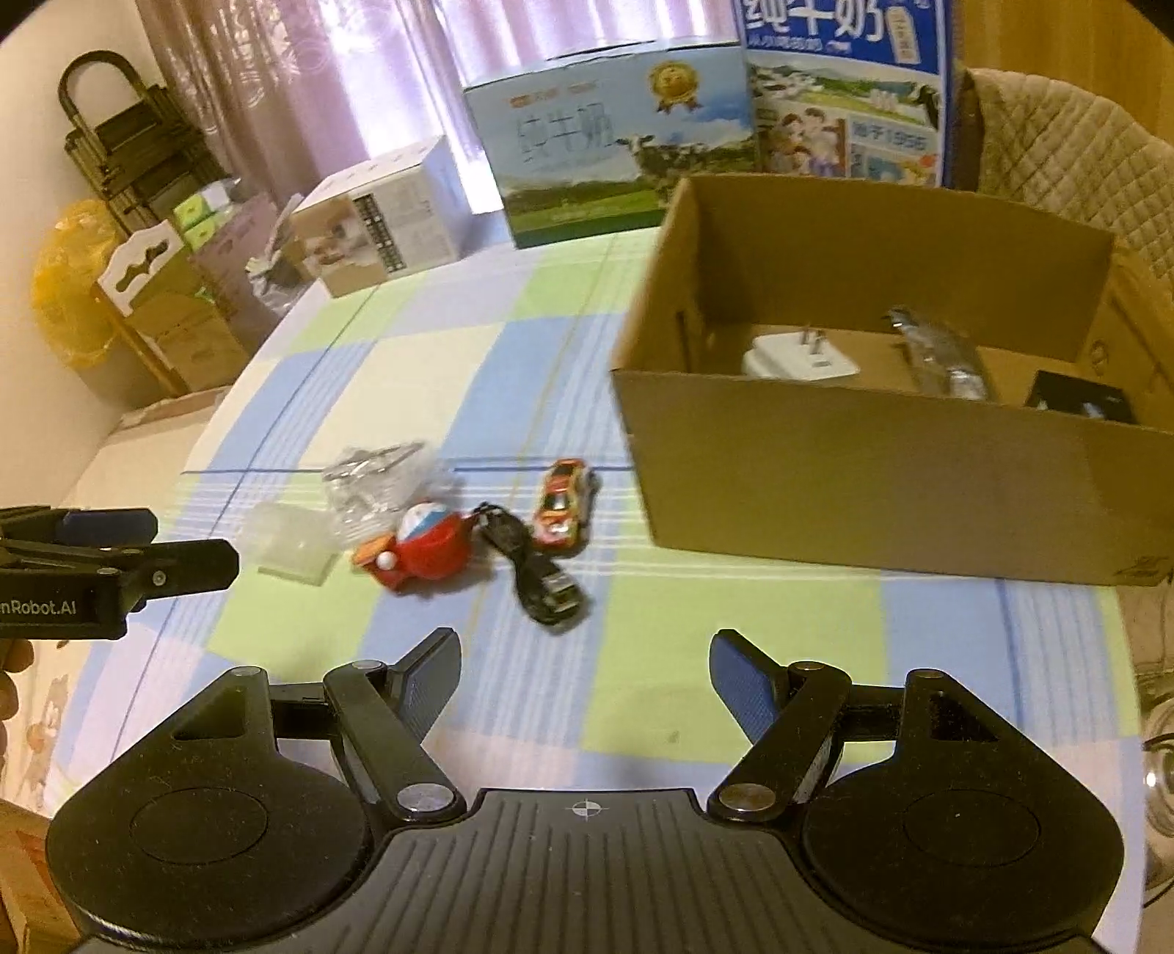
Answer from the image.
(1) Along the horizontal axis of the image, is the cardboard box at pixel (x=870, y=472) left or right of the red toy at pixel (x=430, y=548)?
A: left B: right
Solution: B
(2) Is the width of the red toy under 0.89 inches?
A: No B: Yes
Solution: A
